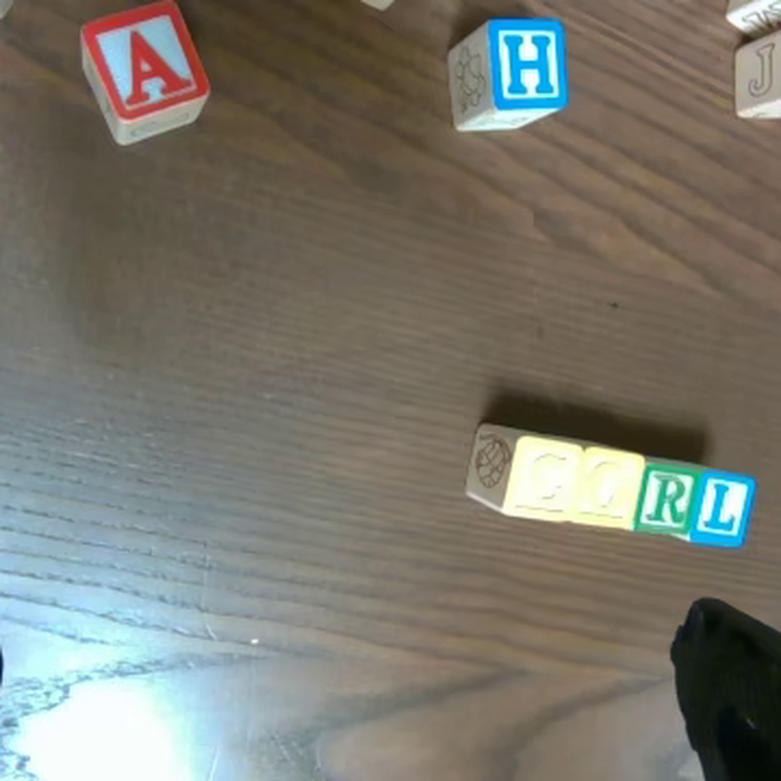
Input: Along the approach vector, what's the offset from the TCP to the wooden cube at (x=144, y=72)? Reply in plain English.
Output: 154 millimeters ahead.
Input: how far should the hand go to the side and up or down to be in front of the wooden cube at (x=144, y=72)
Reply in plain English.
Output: The offset is 54 millimeters to the left and 66 millimeters up.
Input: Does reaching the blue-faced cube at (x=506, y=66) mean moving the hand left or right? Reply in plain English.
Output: Hmm, right.
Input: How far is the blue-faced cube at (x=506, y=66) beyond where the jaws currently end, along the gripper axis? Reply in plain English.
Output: Around 194 millimeters forward.
